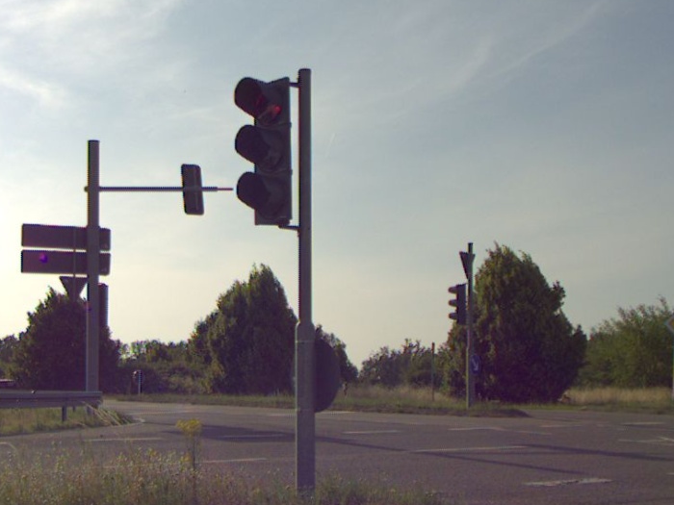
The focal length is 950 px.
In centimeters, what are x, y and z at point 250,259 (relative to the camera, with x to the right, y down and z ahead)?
(-530, 34, 5808)

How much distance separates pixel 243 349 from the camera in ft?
179

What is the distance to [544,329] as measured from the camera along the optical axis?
157ft

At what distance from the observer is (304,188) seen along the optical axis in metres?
7.98

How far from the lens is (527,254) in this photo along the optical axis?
1980 inches

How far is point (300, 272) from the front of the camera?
802 cm

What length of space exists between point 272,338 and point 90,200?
99.4 feet

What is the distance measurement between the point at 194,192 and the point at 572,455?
1527cm

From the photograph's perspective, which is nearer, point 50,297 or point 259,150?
point 259,150

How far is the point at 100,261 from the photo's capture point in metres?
25.7

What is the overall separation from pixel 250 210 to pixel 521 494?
457 centimetres

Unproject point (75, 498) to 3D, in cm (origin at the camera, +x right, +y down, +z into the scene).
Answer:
(-176, 160, 617)

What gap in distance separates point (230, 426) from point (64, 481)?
38.9 feet

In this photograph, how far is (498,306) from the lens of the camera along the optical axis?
4871 cm

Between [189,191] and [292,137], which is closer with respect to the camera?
[292,137]

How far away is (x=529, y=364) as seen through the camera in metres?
48.4

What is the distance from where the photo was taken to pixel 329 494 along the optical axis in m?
8.06

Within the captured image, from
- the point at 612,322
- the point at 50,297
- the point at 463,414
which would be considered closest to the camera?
the point at 463,414

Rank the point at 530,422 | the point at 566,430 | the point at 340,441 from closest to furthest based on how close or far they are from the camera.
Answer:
the point at 340,441 → the point at 566,430 → the point at 530,422

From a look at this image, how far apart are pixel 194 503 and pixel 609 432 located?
46.6 feet

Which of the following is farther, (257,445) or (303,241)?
(257,445)

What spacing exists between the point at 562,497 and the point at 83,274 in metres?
17.6

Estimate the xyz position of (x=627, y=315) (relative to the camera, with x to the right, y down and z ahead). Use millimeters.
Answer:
(18479, 4169, 67229)
